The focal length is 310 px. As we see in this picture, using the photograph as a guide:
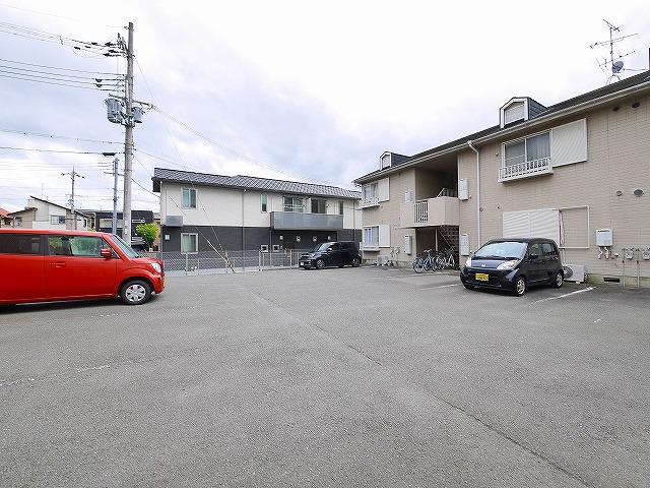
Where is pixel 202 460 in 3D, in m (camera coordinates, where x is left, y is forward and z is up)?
(0.81, 2.06, -1.42)

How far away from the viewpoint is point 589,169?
10312mm

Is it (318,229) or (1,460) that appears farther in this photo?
(318,229)

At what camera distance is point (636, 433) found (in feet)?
7.68

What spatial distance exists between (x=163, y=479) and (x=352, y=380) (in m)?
1.86

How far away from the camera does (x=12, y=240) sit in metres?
6.59

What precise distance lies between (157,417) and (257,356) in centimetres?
147

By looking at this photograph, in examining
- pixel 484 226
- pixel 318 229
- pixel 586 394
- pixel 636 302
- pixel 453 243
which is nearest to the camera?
pixel 586 394

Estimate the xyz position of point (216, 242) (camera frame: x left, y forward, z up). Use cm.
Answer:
(759, 2195, 11)

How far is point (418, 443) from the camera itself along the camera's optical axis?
2.23m

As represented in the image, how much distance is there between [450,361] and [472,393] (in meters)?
0.82

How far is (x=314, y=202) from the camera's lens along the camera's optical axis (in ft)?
85.9

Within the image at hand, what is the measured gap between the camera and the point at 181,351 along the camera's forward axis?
418cm

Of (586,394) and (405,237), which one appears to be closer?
(586,394)

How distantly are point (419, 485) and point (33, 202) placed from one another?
5079cm

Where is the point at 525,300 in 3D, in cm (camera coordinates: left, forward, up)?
(-490, 765, -138)

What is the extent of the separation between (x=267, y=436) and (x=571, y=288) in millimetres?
10653

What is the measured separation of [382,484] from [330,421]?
2.38 ft

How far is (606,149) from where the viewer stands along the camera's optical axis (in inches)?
392

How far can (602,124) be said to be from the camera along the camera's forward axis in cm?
1010

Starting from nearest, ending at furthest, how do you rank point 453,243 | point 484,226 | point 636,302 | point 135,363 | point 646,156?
point 135,363 < point 636,302 < point 646,156 < point 484,226 < point 453,243

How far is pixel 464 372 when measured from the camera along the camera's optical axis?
3.45 metres

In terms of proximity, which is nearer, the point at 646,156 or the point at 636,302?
the point at 636,302
